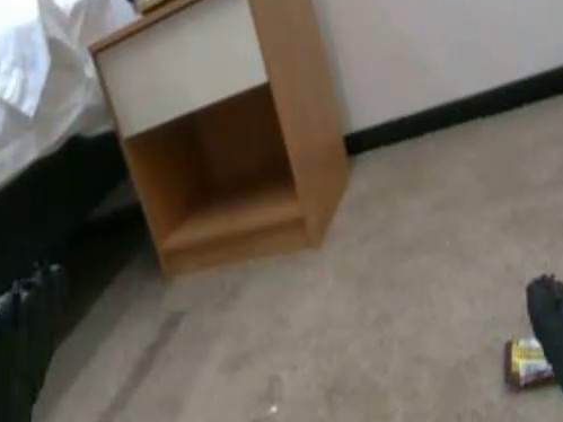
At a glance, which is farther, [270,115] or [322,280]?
[270,115]

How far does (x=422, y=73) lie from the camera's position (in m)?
1.37

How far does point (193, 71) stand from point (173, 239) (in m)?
0.33

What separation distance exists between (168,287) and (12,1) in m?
0.56

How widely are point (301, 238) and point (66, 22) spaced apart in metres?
0.58

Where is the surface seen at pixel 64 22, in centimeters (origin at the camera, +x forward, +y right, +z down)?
(109.5, -43.1, -28.0)

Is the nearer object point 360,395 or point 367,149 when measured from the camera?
point 360,395

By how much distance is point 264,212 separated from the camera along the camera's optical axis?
122.6cm

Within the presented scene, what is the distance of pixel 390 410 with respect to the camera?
0.72 metres

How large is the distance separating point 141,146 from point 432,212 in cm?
66.0

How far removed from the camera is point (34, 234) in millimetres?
1096

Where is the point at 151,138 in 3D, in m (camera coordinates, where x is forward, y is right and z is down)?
(1.321, -0.313, -0.129)

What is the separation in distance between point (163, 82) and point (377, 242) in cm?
50.1

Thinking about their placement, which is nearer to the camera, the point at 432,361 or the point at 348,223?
the point at 432,361

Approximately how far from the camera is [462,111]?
4.484 ft

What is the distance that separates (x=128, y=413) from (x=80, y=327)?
1.387 ft

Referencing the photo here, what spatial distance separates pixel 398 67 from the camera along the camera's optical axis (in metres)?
1.39

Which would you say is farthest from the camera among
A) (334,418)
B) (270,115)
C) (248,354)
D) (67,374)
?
(270,115)

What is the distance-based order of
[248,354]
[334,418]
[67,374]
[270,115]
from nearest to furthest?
[334,418], [248,354], [67,374], [270,115]

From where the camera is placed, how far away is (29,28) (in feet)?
3.29

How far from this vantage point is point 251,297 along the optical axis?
110.4 centimetres

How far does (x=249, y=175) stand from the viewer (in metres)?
1.45

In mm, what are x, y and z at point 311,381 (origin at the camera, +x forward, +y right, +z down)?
(827, 46, 197)
